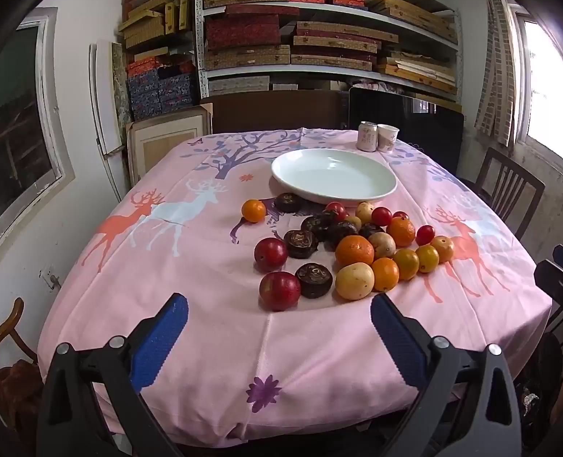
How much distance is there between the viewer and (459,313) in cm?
18.5

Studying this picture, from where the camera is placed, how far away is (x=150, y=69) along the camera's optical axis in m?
1.079

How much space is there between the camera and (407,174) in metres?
0.496

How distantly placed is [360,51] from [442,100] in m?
0.711

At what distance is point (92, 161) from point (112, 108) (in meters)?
0.418

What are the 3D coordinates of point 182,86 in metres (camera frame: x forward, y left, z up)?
(1.197, 0.674, 0.987)

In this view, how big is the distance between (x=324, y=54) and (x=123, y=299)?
1.560 m

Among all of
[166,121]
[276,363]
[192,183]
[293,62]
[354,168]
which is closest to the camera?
[276,363]

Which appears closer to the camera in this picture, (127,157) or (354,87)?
(354,87)

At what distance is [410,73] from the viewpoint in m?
1.046

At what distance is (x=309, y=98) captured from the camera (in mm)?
1236

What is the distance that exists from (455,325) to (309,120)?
1388 mm

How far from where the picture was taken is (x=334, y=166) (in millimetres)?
509

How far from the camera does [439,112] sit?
1.130m

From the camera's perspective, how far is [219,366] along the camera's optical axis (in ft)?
0.534

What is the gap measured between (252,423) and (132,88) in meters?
1.900

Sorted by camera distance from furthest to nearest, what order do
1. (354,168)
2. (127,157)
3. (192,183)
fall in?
(127,157), (354,168), (192,183)

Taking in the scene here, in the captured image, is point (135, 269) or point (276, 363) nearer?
point (276, 363)

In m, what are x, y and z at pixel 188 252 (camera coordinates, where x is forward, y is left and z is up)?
(0.287, 0.127, -0.032)

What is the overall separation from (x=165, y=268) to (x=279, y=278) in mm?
157

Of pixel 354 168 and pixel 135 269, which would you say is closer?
pixel 135 269

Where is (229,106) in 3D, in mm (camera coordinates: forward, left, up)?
(1245, 329, 784)

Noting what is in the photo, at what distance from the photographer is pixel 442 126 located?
1.179m
